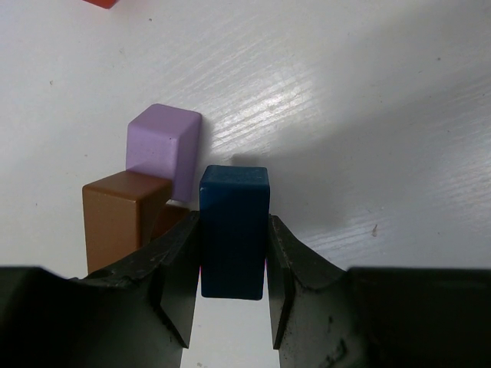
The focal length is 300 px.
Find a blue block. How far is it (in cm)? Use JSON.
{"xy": [234, 192], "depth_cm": 12.4}
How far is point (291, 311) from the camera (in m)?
0.067
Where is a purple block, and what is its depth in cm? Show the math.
Location: (164, 133)
Endpoints: (127, 147), (196, 156)
Apparent size = √((196 − 127)² + (156 − 147)²) = 70 px
Physical size ≈ 3.6 cm
Distance from the camera = focal length × physical size ÷ apparent size = 300 × 3.6 ÷ 70 = 15.4 cm
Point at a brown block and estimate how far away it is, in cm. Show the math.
Location: (123, 203)
Endpoints: (84, 223), (157, 218)
Apparent size = √((157 − 84)² + (223 − 218)²) = 73 px
Physical size ≈ 3.3 cm
Distance from the camera = focal length × physical size ÷ apparent size = 300 × 3.3 ÷ 73 = 13.6 cm
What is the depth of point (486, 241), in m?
0.144
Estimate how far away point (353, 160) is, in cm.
15.0
